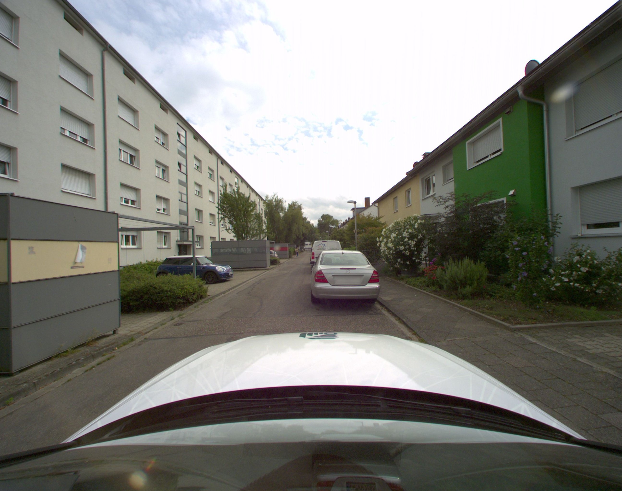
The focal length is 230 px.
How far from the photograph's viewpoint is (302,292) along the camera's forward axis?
804 cm

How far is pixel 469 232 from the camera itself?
7.21 m

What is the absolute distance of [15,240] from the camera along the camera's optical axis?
2948 millimetres

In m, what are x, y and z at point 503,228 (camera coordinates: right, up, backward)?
(5.06, 0.43, -6.26)

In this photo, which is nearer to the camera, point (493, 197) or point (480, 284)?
point (480, 284)

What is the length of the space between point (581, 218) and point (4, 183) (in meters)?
19.7

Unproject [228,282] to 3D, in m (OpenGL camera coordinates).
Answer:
(-4.30, -1.87, -11.52)

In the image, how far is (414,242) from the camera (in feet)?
28.8

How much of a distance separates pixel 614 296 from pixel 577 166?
11.7 ft

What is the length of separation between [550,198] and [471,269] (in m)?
3.68

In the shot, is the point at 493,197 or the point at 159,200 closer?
the point at 493,197

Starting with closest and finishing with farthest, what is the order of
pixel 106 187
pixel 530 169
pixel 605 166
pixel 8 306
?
pixel 8 306
pixel 605 166
pixel 530 169
pixel 106 187

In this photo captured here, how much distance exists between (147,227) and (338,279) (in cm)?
641

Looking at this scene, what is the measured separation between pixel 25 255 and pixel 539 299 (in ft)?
30.4

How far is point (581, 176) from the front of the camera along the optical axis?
6.03 m

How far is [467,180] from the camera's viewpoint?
31.6 ft

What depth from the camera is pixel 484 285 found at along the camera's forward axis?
18.3 ft

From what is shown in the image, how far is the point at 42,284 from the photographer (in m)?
3.22

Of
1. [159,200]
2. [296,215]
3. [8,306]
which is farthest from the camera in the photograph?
[296,215]

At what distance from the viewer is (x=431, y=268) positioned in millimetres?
7185

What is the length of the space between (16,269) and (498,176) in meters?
11.6

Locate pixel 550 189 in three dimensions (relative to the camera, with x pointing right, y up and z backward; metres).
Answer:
(6.85, 1.56, -6.79)

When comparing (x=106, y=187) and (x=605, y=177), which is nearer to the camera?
(x=605, y=177)
